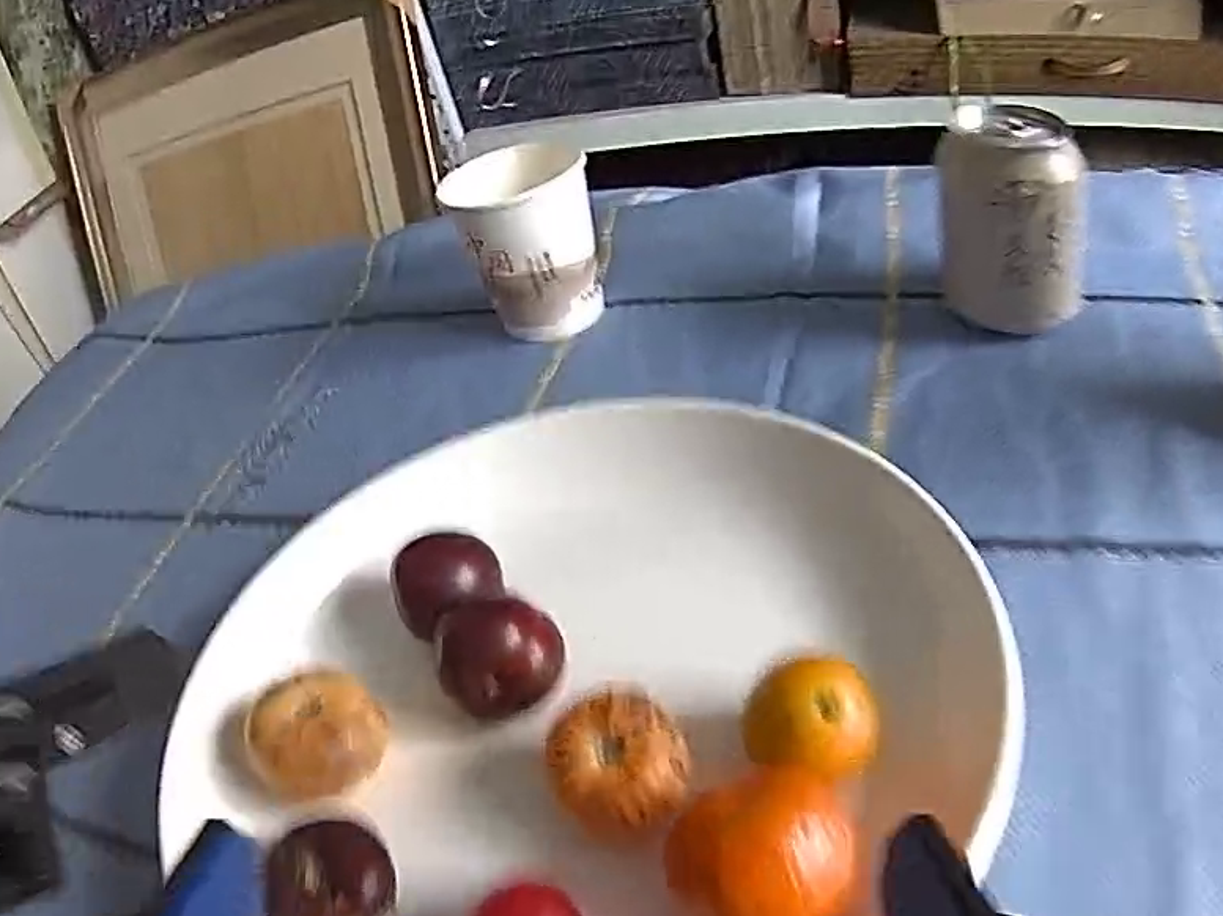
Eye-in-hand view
Question: If the dark brown round fruit located at 502,657 were put where the paper cup is and the paper cup where the dark brown round fruit located at 502,657 is, would the paper cup be moving away from the camera?
Answer: No.

Question: In a depth map coloured red for near and blue for far, would the dark brown round fruit located at 502,657 be redder than the paper cup?
Answer: Yes.

Question: Scanning upward from the bottom edge of the image, which of the paper cup or the dark brown round fruit located at 502,657 do you hit last?
Answer: The paper cup.

